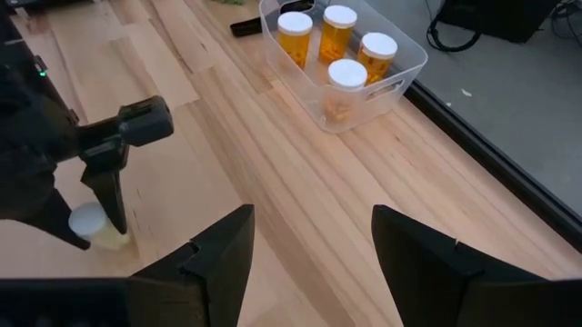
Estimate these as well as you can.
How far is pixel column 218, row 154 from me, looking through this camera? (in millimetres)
347
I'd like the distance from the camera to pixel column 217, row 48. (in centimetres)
45.0
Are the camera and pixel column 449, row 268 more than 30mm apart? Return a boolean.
True
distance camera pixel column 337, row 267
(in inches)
11.3
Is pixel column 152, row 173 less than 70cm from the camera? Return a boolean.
True
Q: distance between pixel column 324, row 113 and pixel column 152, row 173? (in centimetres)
21.0
